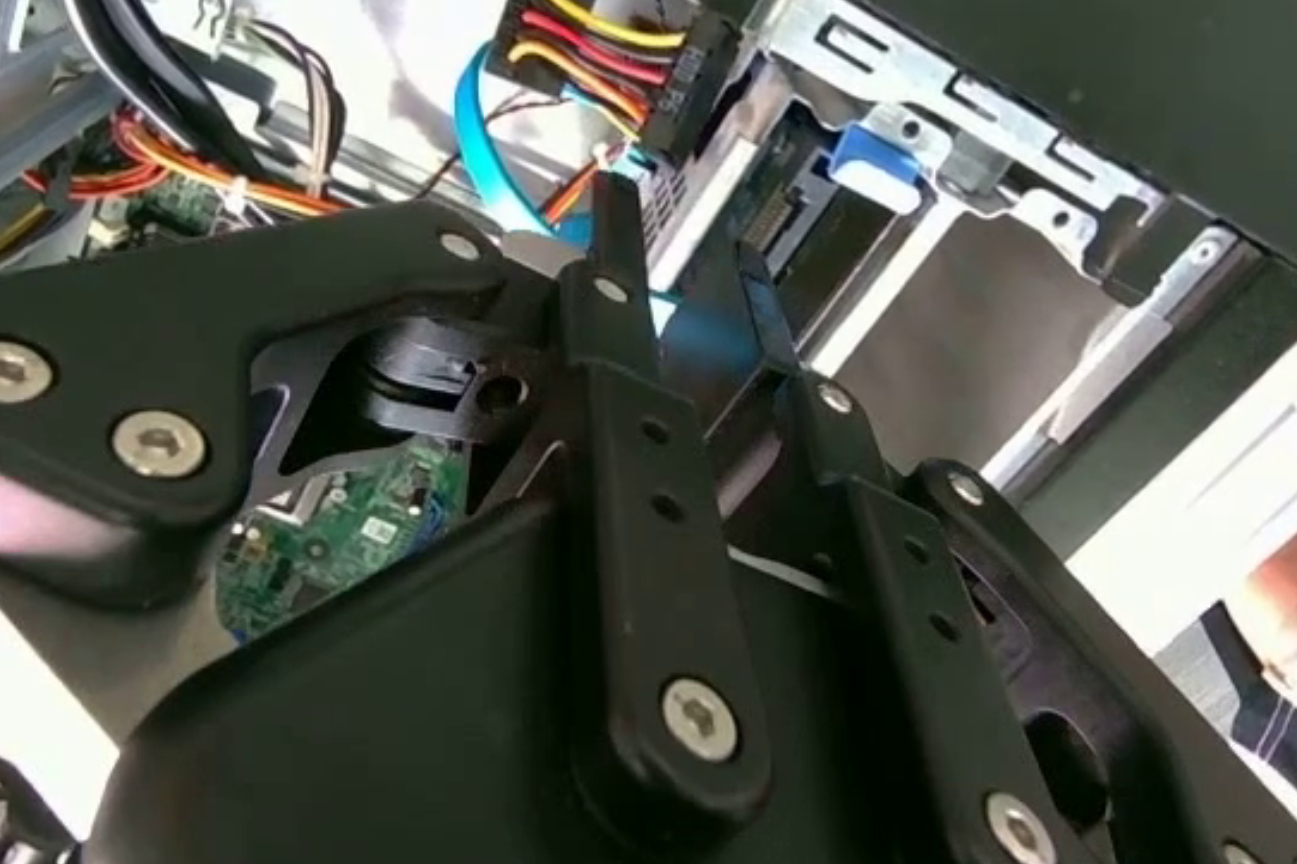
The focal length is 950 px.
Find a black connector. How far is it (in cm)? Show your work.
Pixel: (685, 101)
Opposite edges: (660, 154), (726, 19)
Span in pixels = √((726 − 660)² + (154 − 19)²) = 150 px
Real span ≈ 2.3 cm
Distance from the camera = focal length × real span ÷ span in pixels = 950 × 2.3 ÷ 150 = 14.6 cm
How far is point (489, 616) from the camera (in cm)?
7.4
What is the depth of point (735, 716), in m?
0.066
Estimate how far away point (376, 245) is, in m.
0.104
